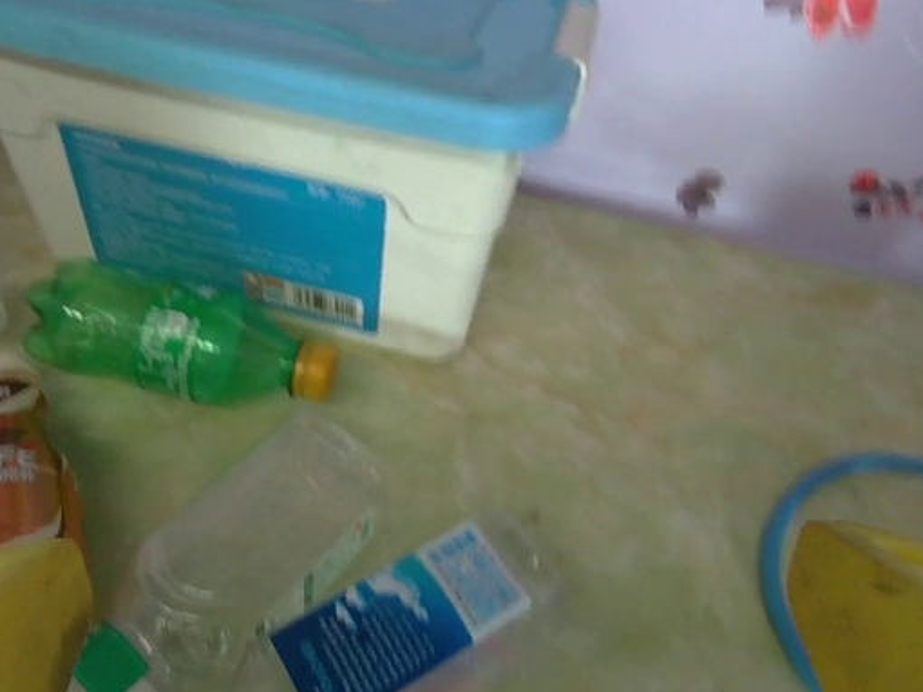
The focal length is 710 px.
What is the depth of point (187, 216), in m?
0.387
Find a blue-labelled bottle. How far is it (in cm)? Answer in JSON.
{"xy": [393, 615], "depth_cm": 25.3}
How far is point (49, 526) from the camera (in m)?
0.265
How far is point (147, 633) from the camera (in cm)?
24.8
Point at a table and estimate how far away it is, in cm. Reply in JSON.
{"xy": [656, 397], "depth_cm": 42.3}
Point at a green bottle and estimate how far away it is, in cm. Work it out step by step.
Location: (176, 343)
Opposite edges: (32, 305), (332, 375)
Apparent size = sqrt((332 - 32)^2 + (375 - 305)^2) = 308 px
Actual size: about 15.8 cm
Depth = focal length * actual size / apparent size = 710 * 15.8 / 308 = 36.4 cm
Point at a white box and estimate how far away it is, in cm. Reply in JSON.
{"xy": [257, 180], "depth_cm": 35.7}
